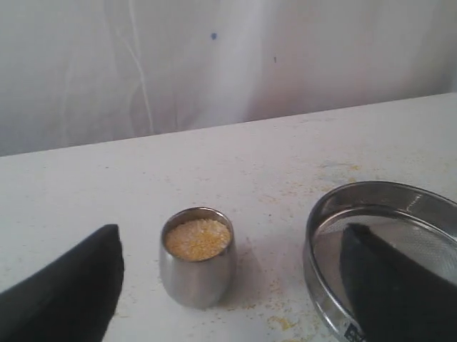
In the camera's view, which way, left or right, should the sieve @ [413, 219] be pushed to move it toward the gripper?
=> left
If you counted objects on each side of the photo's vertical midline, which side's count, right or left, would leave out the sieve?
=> left
